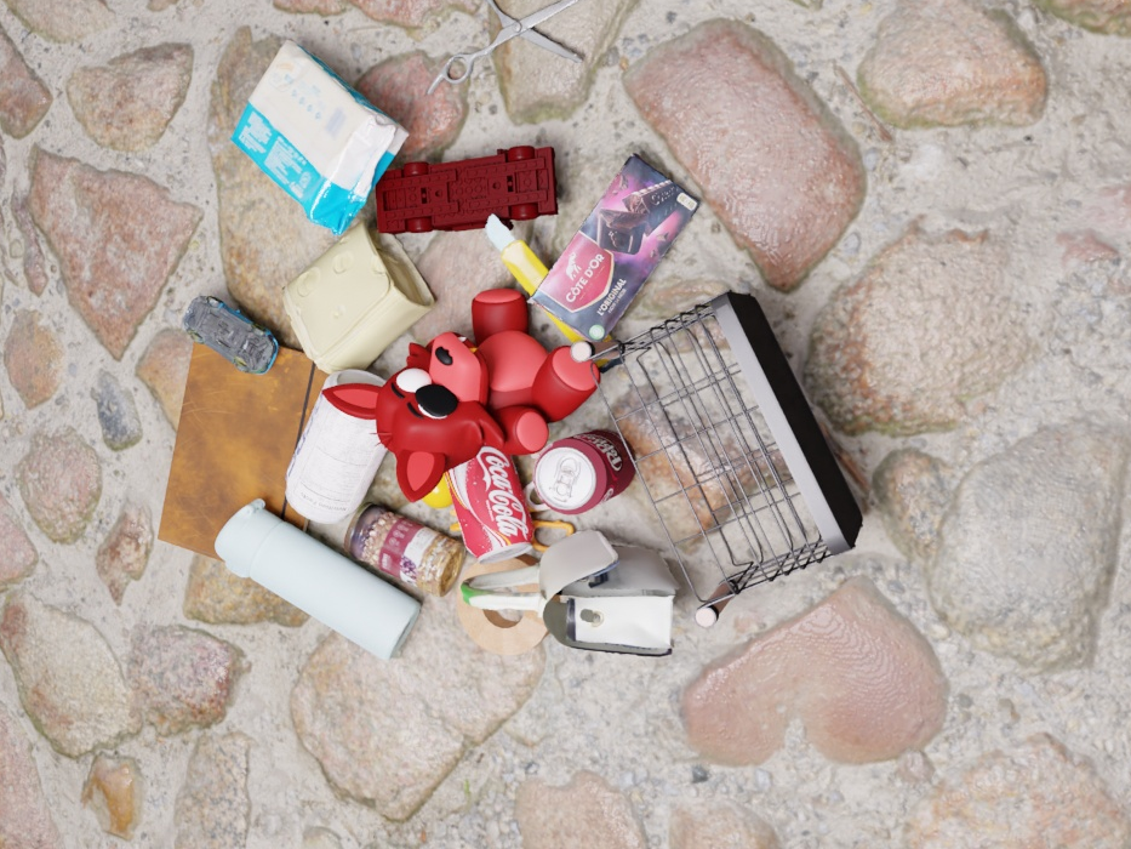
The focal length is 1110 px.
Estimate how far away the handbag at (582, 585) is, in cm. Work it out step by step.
Endpoints: (464, 581), (674, 602)
True size ≈ 17.6 cm
Size in the image = √((674 - 464)² + (602 - 581)²) = 211 px
Distance from the camera = focal length · true size / size in the image = 1110 · 17.6 / 211 = 92.6 cm
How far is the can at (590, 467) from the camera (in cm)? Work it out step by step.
Endpoints: (535, 493), (627, 447)
True size ≈ 8.8 cm
Size in the image = √((627 - 535)² + (493 - 447)²) = 103 px
Distance from the camera = focal length · true size / size in the image = 1110 · 8.8 / 103 = 94.8 cm
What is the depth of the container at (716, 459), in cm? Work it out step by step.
Endpoints: (669, 318), (789, 574)
True size ≈ 22.5 cm
Size in the image = √((789 - 669)² + (574 - 318)²) = 283 px
Distance from the camera = focal length · true size / size in the image = 1110 · 22.5 / 283 = 88.3 cm
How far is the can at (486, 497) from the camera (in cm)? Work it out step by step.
Endpoints: (482, 447), (514, 557)
True size ≈ 10.4 cm
Size in the image = √((514 - 482)² + (557 - 447)²) = 115 px
Distance from the camera = focal length · true size / size in the image = 1110 · 10.4 / 115 = 100.4 cm
